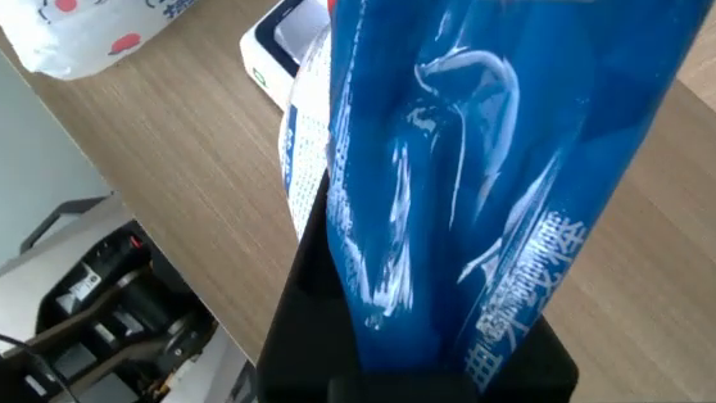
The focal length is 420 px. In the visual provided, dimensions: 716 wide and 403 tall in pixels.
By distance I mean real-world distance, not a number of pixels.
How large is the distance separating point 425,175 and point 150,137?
374mm

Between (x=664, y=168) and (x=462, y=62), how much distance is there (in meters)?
0.432

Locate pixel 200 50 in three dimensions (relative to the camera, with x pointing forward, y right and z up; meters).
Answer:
(0.394, -0.151, 0.145)

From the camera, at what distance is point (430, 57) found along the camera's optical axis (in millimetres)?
63

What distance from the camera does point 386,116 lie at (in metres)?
0.066

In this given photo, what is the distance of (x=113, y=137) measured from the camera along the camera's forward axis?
14.72 inches

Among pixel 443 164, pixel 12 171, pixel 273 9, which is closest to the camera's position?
pixel 443 164

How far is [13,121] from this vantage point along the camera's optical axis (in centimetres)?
108.2

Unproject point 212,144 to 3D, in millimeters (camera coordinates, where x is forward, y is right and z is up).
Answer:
(378, -133, 53)

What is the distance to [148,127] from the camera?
0.378 meters

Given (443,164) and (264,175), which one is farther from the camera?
(264,175)

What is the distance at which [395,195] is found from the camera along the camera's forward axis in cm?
6.6

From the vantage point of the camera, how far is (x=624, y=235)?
0.385m

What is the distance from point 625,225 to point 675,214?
0.049m

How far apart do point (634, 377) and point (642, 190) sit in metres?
0.166

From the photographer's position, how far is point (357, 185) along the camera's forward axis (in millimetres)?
68

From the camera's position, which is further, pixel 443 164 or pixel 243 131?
pixel 243 131
